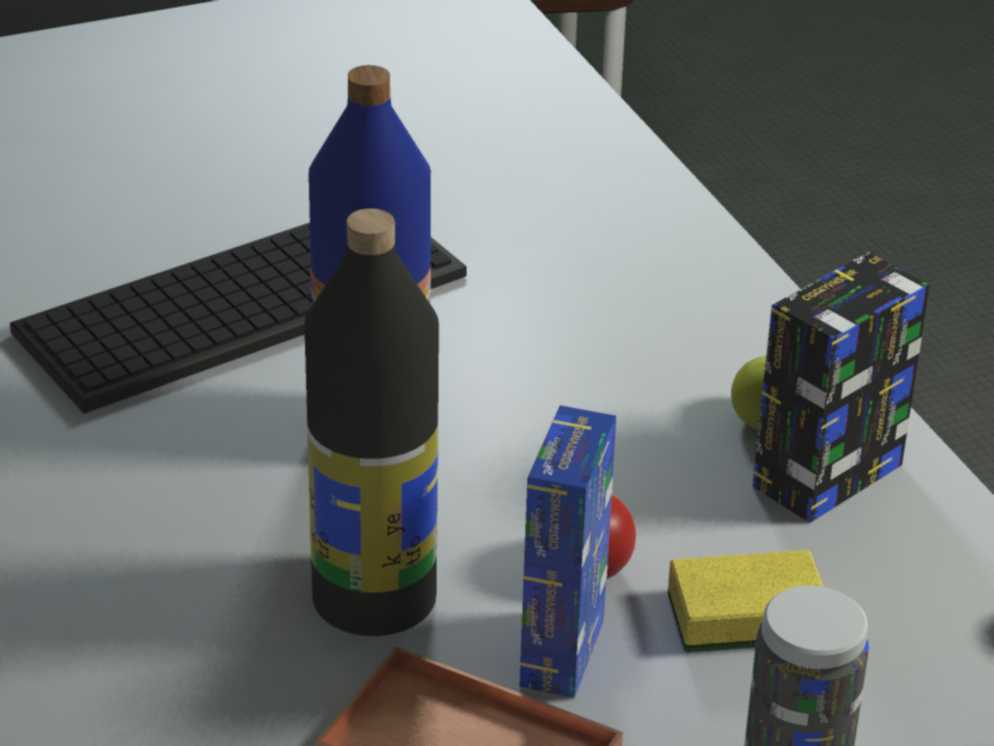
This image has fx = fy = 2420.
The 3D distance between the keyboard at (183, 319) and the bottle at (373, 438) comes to 0.43 meters.
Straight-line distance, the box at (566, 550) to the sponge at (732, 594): 0.17 meters.
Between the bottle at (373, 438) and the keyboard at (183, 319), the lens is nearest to the bottle.
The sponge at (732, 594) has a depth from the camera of 1.67 meters.
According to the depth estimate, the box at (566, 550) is 1.56 meters from the camera.
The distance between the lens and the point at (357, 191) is 1.70 meters.
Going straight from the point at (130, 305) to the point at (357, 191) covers 0.35 meters.
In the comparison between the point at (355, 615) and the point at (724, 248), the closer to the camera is the point at (355, 615).
